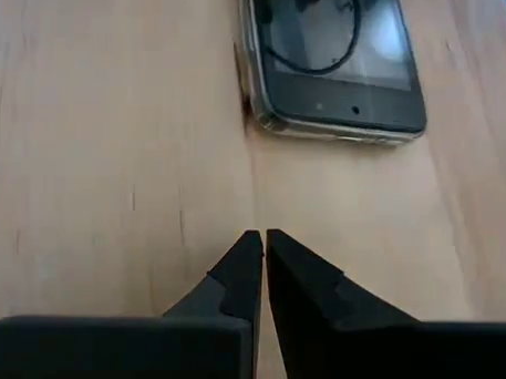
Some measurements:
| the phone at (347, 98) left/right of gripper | right |
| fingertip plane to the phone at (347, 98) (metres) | 0.05 |
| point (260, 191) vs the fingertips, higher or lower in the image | higher |
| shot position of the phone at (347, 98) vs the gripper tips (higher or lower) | higher |
